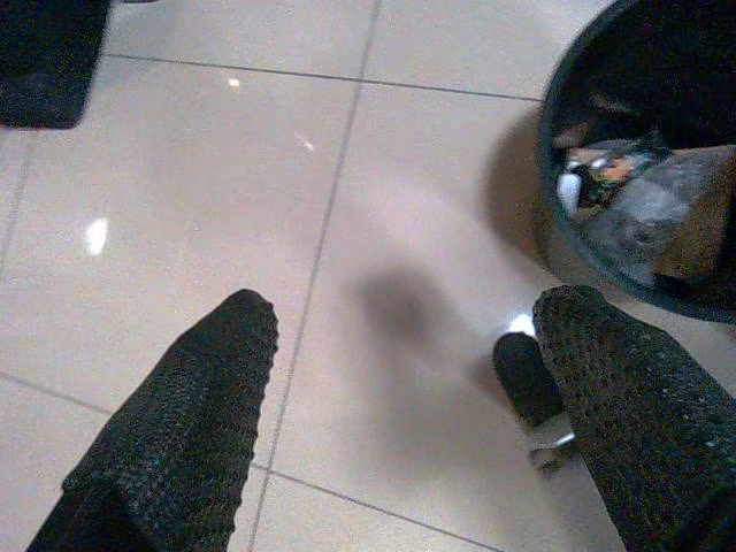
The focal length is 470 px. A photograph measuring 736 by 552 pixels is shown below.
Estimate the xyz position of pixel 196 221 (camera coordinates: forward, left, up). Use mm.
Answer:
(695, 262, 79)

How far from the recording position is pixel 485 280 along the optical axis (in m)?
0.597

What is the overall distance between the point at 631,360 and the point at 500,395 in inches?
21.70

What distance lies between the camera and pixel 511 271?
1.927 feet

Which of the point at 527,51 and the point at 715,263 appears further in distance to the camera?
the point at 527,51

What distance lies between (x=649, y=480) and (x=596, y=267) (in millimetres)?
334

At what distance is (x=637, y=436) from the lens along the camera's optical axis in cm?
6.7

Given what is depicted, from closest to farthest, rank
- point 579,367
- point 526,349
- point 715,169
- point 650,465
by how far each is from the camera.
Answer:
point 650,465, point 579,367, point 715,169, point 526,349

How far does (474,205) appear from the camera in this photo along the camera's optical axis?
601 millimetres

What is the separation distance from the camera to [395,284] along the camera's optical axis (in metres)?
0.622

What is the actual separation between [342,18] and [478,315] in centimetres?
45.1

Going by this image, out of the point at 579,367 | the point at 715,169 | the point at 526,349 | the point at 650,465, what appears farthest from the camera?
the point at 526,349

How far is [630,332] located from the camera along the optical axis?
0.076 m

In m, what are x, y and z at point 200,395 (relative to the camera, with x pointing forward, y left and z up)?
(0.067, 0.025, -0.017)

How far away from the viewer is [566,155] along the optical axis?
1.762ft

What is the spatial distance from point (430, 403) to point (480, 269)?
184 millimetres

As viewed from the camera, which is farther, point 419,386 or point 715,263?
point 419,386

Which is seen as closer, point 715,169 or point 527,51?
point 715,169

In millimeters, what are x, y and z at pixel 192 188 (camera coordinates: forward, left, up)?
(699, 269, 130)

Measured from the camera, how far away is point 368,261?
2.068 feet

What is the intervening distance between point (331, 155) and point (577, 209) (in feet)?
1.069

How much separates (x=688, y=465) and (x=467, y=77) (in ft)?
2.057

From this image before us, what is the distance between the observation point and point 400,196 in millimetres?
625
